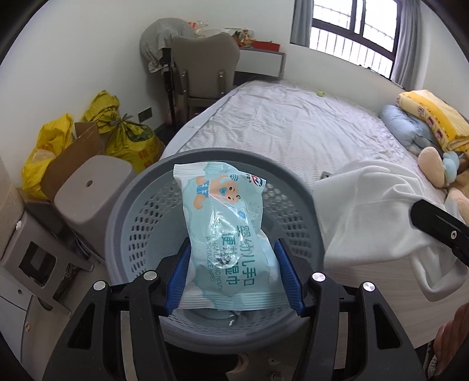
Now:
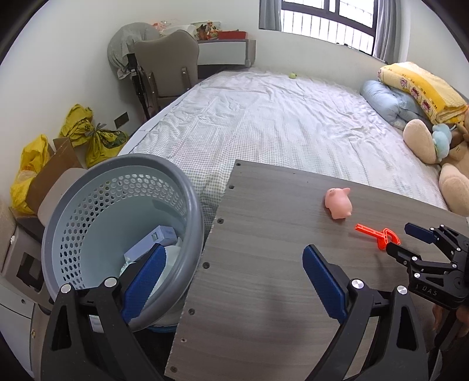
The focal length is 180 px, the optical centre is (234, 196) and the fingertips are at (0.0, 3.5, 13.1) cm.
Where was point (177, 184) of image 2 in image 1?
[294, 187]
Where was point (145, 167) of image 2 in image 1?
[238, 163]
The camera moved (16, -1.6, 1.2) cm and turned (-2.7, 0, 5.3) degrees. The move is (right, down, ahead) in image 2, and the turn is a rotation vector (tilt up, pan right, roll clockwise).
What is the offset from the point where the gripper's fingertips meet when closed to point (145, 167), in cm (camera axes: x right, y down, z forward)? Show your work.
Same point in image 1: (238, 163)
Lens distortion: too large to triangulate
Estimated depth ≈ 26.4 cm
Right of the camera ≈ -14.5 cm
Down from the camera ≈ -4.7 cm
Offset = (right, down, depth) - fingertips = (-14.5, -4.7, 26.4) - (0.0, 3.5, 13.1) = (-14.5, -8.2, 13.3) cm
If I closed now, would that point be between the fingertips? no
